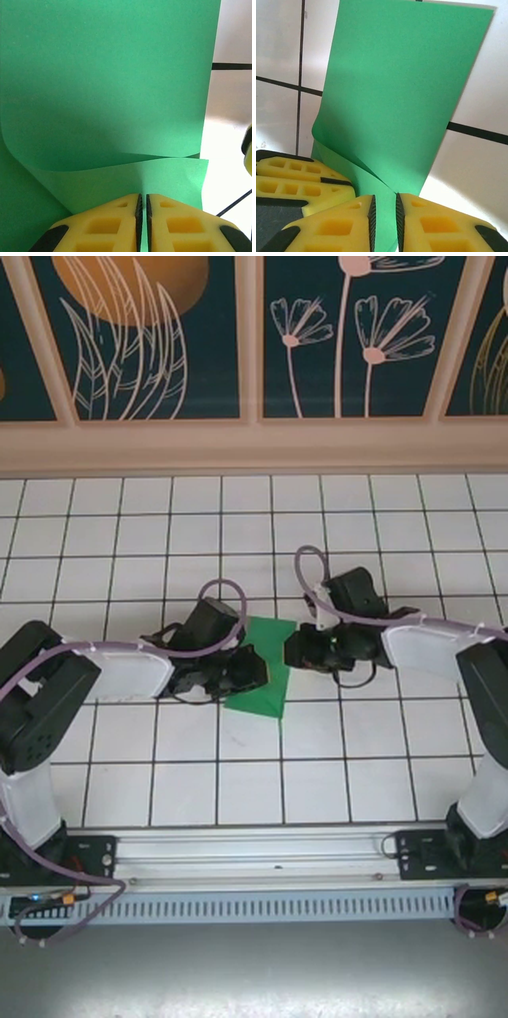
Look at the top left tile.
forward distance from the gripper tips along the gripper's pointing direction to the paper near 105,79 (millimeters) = 7
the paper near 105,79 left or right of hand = left
